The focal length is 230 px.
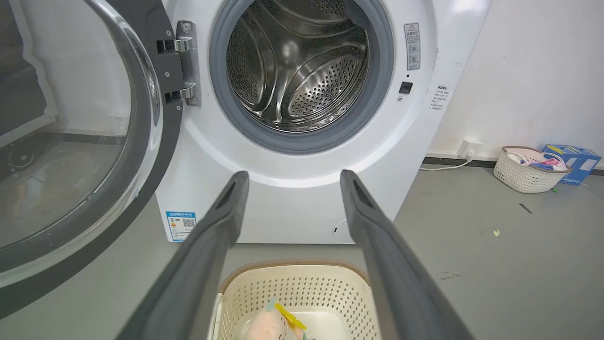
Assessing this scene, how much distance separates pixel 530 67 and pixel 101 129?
1.476 m

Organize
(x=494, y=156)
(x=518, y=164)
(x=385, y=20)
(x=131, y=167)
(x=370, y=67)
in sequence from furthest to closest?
(x=494, y=156)
(x=518, y=164)
(x=370, y=67)
(x=385, y=20)
(x=131, y=167)

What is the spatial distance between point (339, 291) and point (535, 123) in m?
1.343

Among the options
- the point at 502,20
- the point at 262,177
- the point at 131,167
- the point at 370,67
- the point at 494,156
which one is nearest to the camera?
the point at 131,167

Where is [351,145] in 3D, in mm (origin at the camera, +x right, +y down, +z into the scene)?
(117, -45, 508)

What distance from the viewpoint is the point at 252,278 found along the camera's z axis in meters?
0.452

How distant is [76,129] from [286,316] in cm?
42.1

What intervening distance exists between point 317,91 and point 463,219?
73.7 centimetres

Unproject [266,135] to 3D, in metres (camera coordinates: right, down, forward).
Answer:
(-0.067, -0.063, 0.486)

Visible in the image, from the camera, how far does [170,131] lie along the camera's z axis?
0.378 m

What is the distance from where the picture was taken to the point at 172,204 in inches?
20.96

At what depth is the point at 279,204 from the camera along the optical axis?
0.557 meters

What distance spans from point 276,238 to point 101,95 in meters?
0.490

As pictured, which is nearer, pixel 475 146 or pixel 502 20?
pixel 502 20

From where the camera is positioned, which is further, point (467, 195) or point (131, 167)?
point (467, 195)

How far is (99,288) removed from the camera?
1.685 feet

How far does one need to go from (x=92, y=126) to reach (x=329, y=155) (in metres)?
0.404

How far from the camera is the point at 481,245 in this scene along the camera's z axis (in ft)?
2.493

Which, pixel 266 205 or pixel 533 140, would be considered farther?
pixel 533 140

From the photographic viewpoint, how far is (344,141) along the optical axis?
0.506 meters

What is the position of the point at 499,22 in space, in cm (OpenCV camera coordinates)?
(79.4, -56.3, 84.4)

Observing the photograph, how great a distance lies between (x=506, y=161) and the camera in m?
1.103

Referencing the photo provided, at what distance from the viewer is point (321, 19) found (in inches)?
26.15
